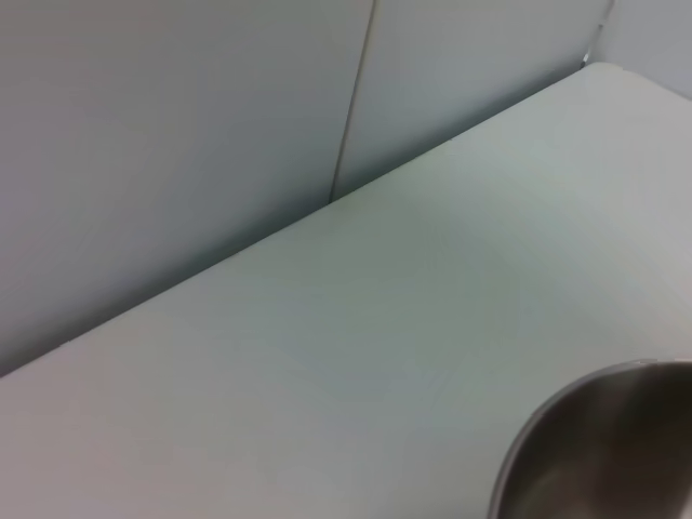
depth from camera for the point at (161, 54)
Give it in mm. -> About 279 millimeters
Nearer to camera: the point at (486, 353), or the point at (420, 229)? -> The point at (486, 353)
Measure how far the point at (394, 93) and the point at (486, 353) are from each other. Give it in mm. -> About 191 millimeters
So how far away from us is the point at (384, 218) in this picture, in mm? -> About 429 millimeters
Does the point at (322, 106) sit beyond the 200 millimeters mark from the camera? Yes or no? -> Yes
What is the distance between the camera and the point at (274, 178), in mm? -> About 398 millimeters
